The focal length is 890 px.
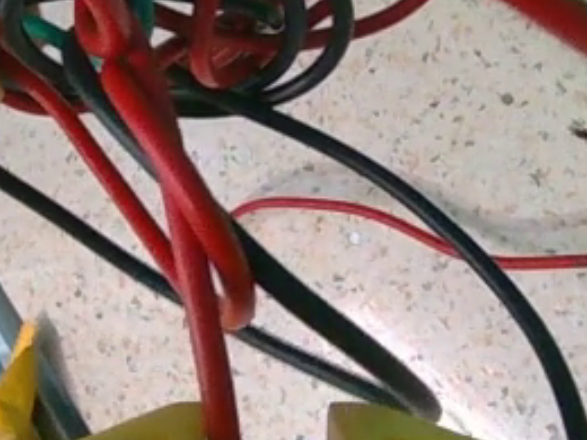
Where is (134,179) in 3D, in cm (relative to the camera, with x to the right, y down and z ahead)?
(-6.2, -1.6, 34.4)

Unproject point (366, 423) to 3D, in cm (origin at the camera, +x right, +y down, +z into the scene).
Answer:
(0.7, 1.9, 8.7)

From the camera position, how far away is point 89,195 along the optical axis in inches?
14.11

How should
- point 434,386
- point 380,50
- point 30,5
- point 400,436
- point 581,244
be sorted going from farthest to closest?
1. point 380,50
2. point 434,386
3. point 581,244
4. point 30,5
5. point 400,436

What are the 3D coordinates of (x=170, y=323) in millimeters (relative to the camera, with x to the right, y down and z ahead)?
(-44, 36, 320)

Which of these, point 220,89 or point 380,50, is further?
point 380,50

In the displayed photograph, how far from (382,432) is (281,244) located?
0.207 m

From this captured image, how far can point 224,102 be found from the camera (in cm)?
13.1

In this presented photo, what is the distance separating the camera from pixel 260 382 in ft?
0.956

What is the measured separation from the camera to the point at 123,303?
0.337 m

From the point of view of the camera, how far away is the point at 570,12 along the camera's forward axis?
2.64 inches

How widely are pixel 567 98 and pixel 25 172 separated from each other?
24.6cm

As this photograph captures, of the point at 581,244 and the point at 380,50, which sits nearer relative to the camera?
the point at 581,244

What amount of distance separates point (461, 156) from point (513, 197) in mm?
20

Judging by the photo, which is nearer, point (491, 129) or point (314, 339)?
point (491, 129)

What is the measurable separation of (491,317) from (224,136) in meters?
0.118

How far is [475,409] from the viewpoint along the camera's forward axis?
243 millimetres

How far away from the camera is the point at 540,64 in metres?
0.241

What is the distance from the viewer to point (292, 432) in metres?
0.281

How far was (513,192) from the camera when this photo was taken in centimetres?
24.3

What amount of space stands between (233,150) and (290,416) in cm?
9.2

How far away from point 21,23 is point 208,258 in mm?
52

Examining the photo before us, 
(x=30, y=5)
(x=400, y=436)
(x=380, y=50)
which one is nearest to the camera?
(x=400, y=436)
